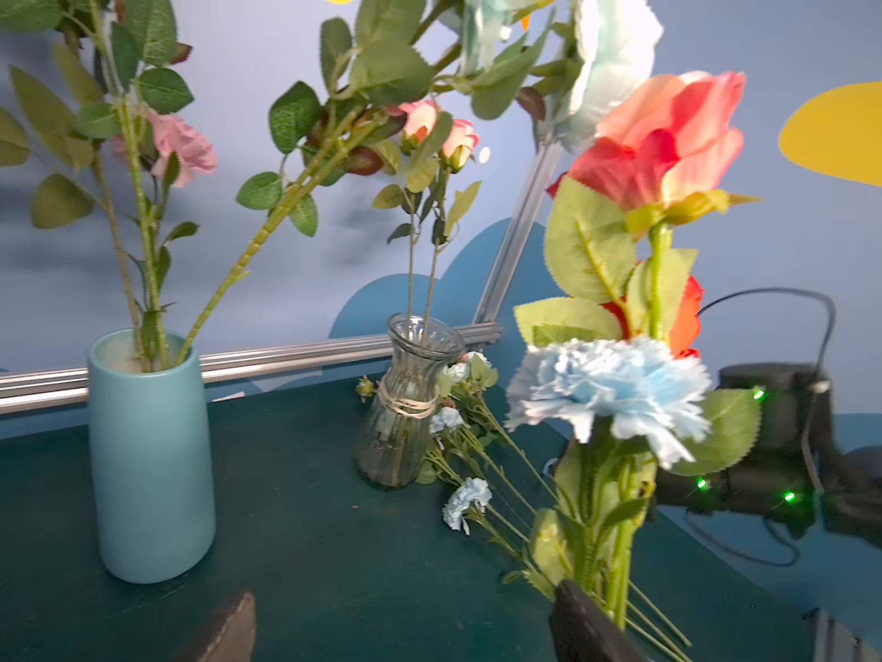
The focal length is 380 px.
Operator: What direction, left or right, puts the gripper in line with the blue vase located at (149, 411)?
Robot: Left.
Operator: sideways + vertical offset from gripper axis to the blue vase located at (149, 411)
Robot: 18.2 cm left, 6.1 cm down.
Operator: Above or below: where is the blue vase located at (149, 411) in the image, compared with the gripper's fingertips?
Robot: Above.
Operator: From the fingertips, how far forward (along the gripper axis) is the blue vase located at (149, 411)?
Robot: Roughly 17.0 cm.
